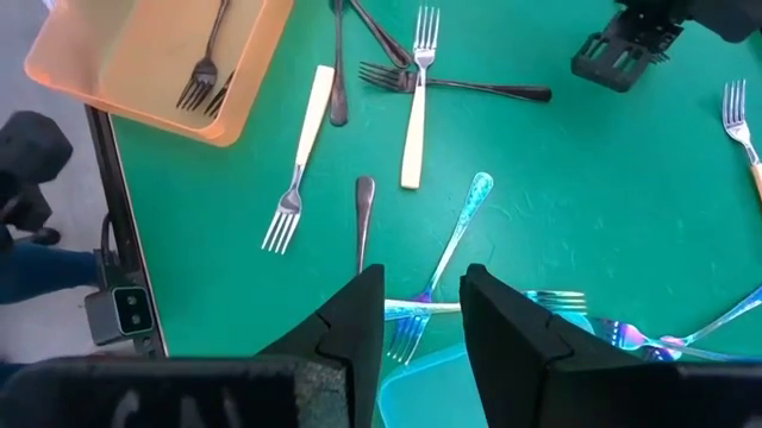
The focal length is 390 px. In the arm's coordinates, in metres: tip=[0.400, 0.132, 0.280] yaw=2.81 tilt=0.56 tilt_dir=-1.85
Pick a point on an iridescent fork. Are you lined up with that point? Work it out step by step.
Iridescent fork: at (411, 326)
Going straight down, the gripper lands at: (403, 292)
Offset right in the picture ~ 0.007 m
Offset up in the picture ~ -0.033 m
Picture right, in the arm's axes = (cos(yaw), sin(yaw)) = (cos(2.81), sin(2.81)) = (-0.946, 0.326)
Picture up, in the arm's axes = (-sin(yaw), cos(yaw)) = (-0.326, -0.946)
Move = offset right * picture right + offset up * picture up = 0.007 * (-0.946, 0.326) + (-0.033) * (-0.326, -0.946) = (0.004, 0.034) m
Goal = tip + move = (0.400, 0.132) + (0.004, 0.034) = (0.404, 0.166) m
Length of the move = sqrt(0.004**2 + 0.034**2) = 0.034 m
Lined up (within 0.02 m)? 0.034 >= 0.02, so no
